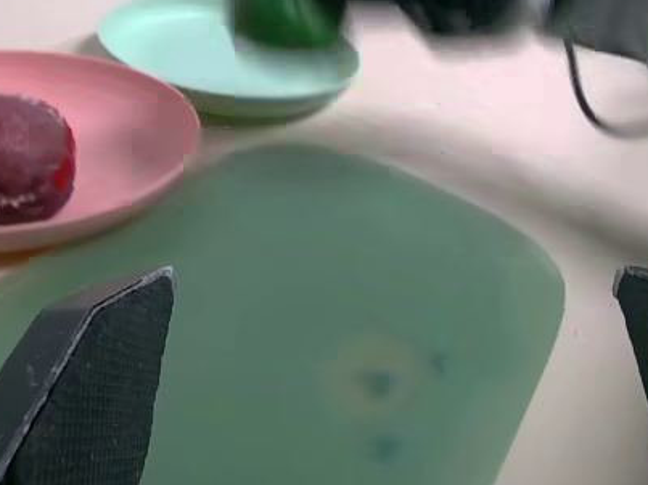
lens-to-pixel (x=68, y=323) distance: 73mm.
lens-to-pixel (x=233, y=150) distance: 381mm.
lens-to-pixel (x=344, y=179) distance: 374mm.
